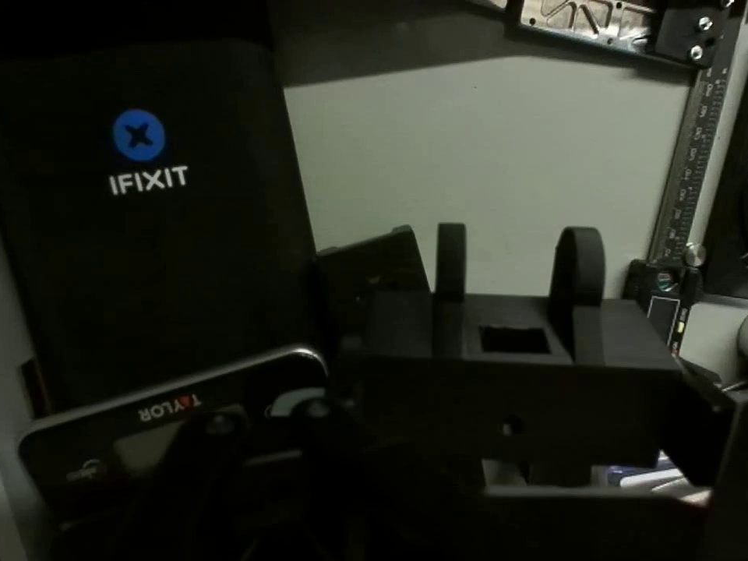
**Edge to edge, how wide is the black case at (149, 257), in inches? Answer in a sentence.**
The black case at (149, 257) is roughly 5.2 inches across.

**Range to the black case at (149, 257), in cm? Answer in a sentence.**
The black case at (149, 257) sits 26.0 centimetres from the camera.

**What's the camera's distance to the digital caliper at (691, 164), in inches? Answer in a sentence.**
The camera sees the digital caliper at (691, 164) at a depth of 11.1 inches.

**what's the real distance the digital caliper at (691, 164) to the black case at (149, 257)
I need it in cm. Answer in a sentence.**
The digital caliper at (691, 164) and the black case at (149, 257) sit about 26.4 centimetres from each other.

